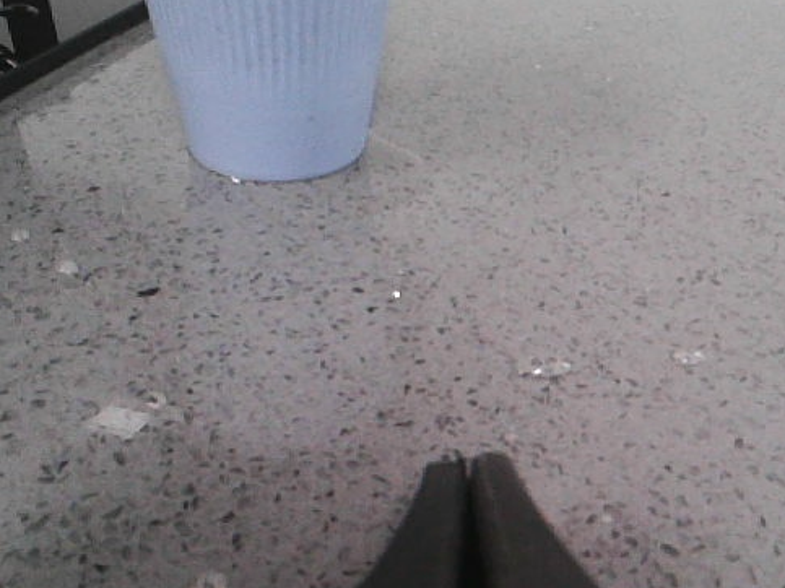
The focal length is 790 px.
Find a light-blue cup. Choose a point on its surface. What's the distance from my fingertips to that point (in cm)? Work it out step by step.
Where the fingertips would meet: pixel (477, 517), depth ≈ 11.7 cm
Light-blue cup: pixel (268, 17), depth ≈ 19.4 cm
Ahead = object depth − fingertip depth = 19.4 − 11.7 = 7.7 cm
Right of the fingertips ≈ -5.0 cm
Down from the fingertips ≈ -10.1 cm
Straight-line distance = √(ahead² + right² + down²) = √(7.7² + (-5.0)² + (-10.1)²) = 13.6 cm
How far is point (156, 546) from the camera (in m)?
0.14
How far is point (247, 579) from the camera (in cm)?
13.8
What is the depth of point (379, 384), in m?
0.18
